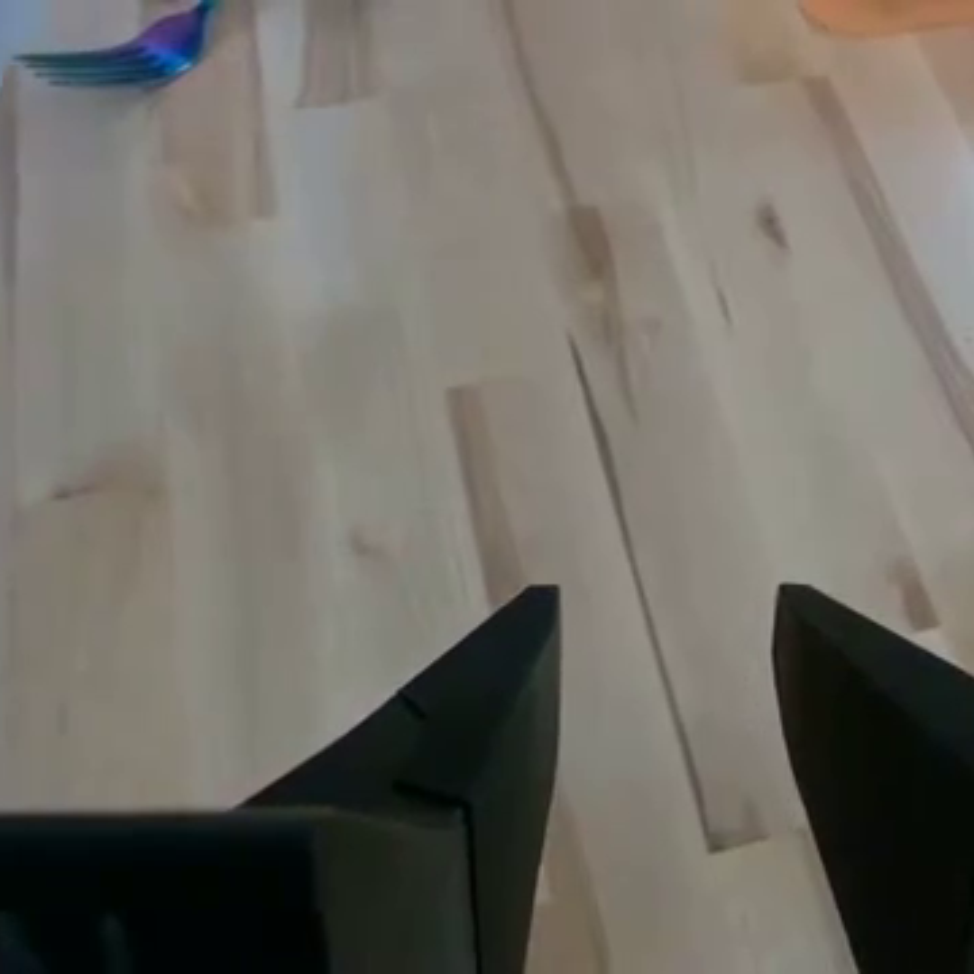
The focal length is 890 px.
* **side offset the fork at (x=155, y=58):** 18cm to the left
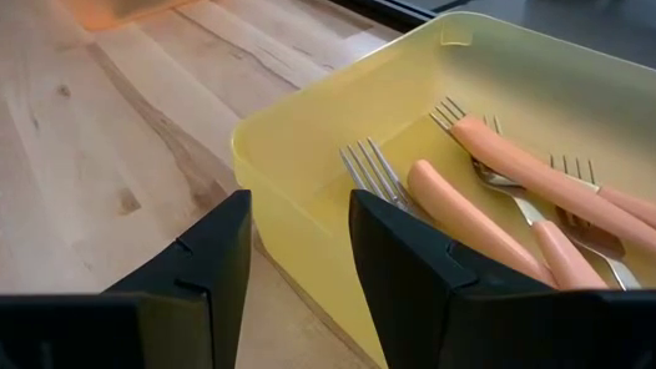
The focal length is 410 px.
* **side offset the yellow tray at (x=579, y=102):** 16cm to the right
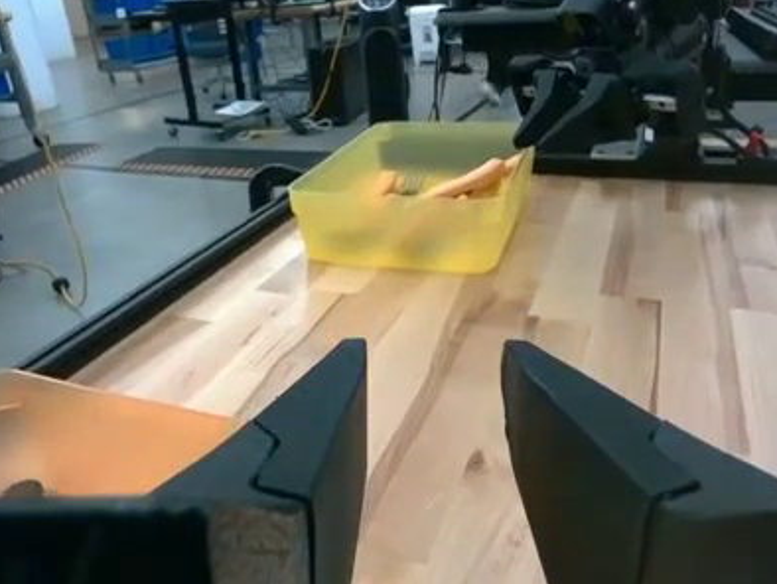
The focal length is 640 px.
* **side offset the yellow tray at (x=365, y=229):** 2cm to the left
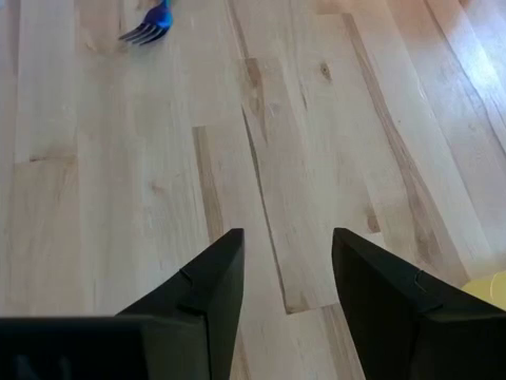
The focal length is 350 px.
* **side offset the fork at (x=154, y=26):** 11cm to the left
